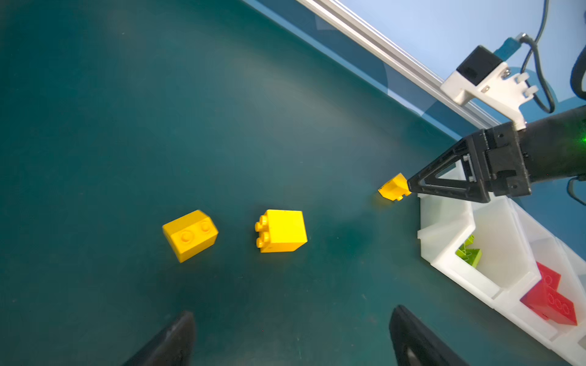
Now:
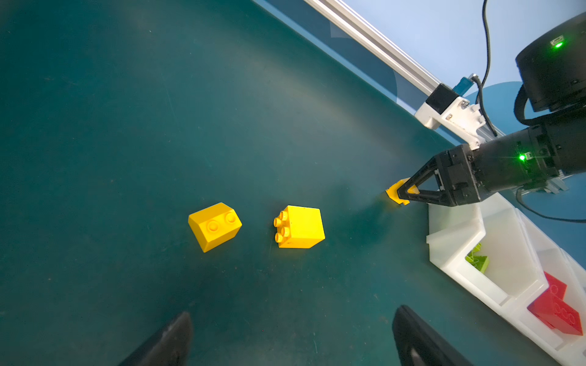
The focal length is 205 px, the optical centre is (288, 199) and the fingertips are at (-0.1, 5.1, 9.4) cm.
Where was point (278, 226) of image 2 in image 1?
[259, 230]
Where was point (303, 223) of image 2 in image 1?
[283, 227]
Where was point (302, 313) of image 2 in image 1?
[285, 319]
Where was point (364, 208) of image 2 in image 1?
[352, 207]
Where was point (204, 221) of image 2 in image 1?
[177, 232]
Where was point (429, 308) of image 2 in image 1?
[420, 305]
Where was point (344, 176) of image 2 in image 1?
[331, 174]
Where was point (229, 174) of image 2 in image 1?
[208, 179]
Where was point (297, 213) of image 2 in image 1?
[277, 217]
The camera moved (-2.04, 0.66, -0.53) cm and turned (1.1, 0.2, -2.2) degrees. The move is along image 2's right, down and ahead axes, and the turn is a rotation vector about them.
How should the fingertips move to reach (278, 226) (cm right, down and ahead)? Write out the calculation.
Same point in image 1: (259, 230)
Lens distortion: small
Without the rotation = (259, 230) rotated by (-1.1, -0.2, 2.2) degrees = (257, 233)
Disparity in x = 257 - 278 = -21 px
Pixels from centre = 257 - 288 = -31 px
Depth = (focal length * move right - pixels from centre * move ahead) / disparity = (205 * (-2.04) - (-31) * (-0.53)) / (-21) = (-418.2 - 16.43) / (-21) = -434.63 / (-21) = 20.7 cm
Right of the camera ≈ -1.0 cm
Down from the camera ≈ 2.5 cm
Offset = (right, down, depth) - fingertips = (-1.0, 2.5, 20.7) - (-0.1, 5.1, 9.4) = (-0.9, -2.6, 11.3) cm
Between the fingers? no
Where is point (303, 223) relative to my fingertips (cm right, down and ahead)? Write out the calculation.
Same point in image 1: (283, 227)
Lens distortion: small
Without the rotation = (283, 227) rotated by (-1.1, -0.2, 2.2) degrees = (281, 231)
Disparity in x = 281 - 303 = -22 px
Pixels from centre = 281 - 288 = -7 px
Depth = (focal length * move right - pixels from centre * move ahead) / disparity = (205 * (-2.04) - (-7) * (-0.53)) / (-22) = (-418.2 - 3.71) / (-22) = -421.91 / (-22) = 19.2 cm
Right of the camera = (x - centre x) * depth / focal length = (303 - 288) * 19.2 / 205 = 1.4 cm
Down from the camera = (y - centre y) * depth / focal length = (223 - 199) * 19.2 / 205 = 2.2 cm
Offset = (right, down, depth) - fingertips = (1.4, 2.2, 19.2) - (-0.1, 5.1, 9.4) = (1.5, -2.9, 9.8) cm
Between the fingers? no
